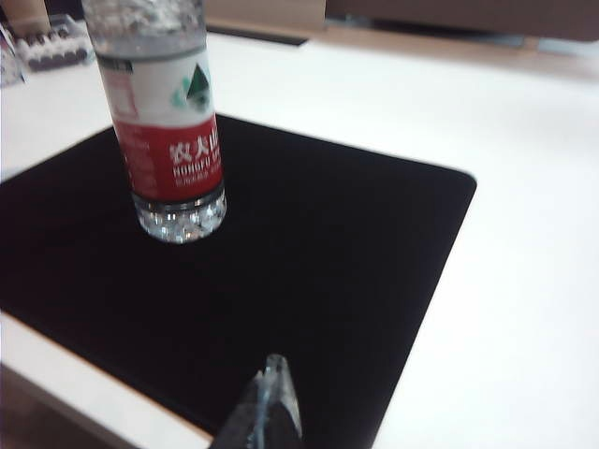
Depth reading at the spot at pixel (163, 260)? Reply in plain English. Answer: Close to 29 cm.
Please report the distance between the lens and the spot at pixel (395, 368). Reply in plain English. Answer: That's 23 cm.
Guess how far the spot at pixel (392, 109) is from the lens. Reply in plain English. Answer: Its depth is about 48 cm.
